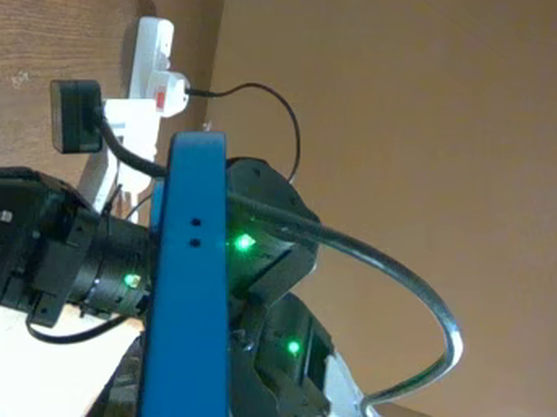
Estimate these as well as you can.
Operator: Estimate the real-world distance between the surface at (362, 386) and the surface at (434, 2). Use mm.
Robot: 713 mm
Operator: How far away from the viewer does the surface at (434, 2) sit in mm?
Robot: 899 mm
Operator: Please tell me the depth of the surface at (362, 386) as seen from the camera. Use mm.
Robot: 1073 mm
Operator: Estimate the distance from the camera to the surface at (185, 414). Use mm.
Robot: 70 mm
